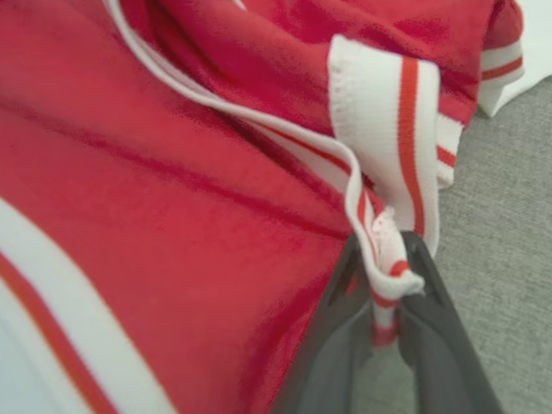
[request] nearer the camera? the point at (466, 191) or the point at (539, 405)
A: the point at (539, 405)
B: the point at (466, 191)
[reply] A
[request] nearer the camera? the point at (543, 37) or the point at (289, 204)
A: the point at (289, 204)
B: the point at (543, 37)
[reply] A
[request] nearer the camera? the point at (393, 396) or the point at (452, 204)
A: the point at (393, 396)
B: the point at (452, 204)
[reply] A
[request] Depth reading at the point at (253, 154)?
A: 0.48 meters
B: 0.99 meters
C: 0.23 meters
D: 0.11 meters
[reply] D
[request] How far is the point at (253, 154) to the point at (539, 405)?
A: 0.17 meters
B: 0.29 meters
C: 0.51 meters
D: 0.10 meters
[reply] D
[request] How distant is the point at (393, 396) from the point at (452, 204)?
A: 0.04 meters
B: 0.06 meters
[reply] B
